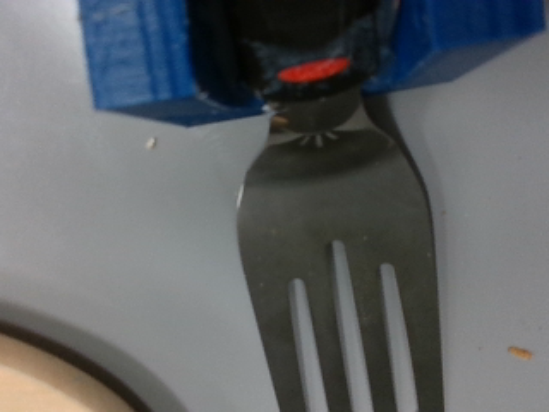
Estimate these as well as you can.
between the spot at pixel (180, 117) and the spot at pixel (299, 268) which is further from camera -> The spot at pixel (299, 268).
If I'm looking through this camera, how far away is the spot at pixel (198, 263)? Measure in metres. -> Around 0.122 metres.
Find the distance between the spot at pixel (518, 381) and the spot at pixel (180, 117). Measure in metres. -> Around 0.112 metres.
